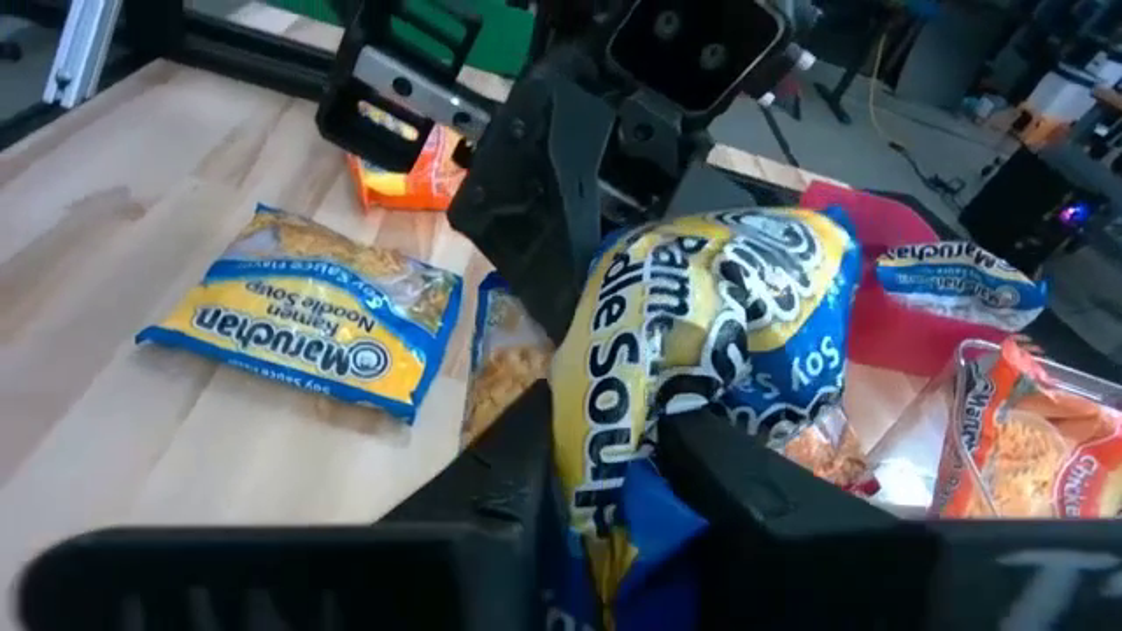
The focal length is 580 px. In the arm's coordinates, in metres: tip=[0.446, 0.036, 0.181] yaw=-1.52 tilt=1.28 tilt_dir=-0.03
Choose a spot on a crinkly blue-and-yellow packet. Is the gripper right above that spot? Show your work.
Crinkly blue-and-yellow packet: pixel (318, 309)
Spot straight below the gripper: (612, 409)
Offset right in the picture ≈ -0.103 m
Offset up in the picture ≈ 0.160 m
Picture right, in the arm's axes = (cos(yaw), sin(yaw)) = (cos(-1.52), sin(-1.52)) = (0.051, -0.999)
Picture up, in the arm's axes = (-sin(yaw), cos(yaw)) = (0.999, 0.051)
Move = offset right * picture right + offset up * picture up = -0.103 * (0.051, -0.999) + 0.160 * (0.999, 0.051) = (0.155, 0.111) m
New position = tip + move = (0.446, 0.036) + (0.155, 0.111) = (0.601, 0.147) m
Distance to move = sqrt(0.155^2 + 0.111^2) = 0.191 m
Lined up (within 0.02 m)? 0.191 >= 0.02, so no
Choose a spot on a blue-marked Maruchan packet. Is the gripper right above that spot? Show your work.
Blue-marked Maruchan packet: pixel (944, 279)
Spot straight below the gripper: (612, 409)
Offset right in the picture ≈ 0.316 m
Offset up in the picture ≈ 0.283 m
Picture right, in the arm's axes = (cos(yaw), sin(yaw)) = (cos(-1.52), sin(-1.52)) = (0.051, -0.999)
Picture up, in the arm's axes = (-sin(yaw), cos(yaw)) = (0.999, 0.051)
Move = offset right * picture right + offset up * picture up = 0.316 * (0.051, -0.999) + 0.283 * (0.999, 0.051) = (0.299, -0.301) m
New position = tip + move = (0.446, 0.036) + (0.299, -0.301) = (0.745, -0.265) m
Distance to move = sqrt(0.299^2 + (-0.301)^2) = 0.424 m
Lined up (within 0.02 m)? 0.424 >= 0.02, so no
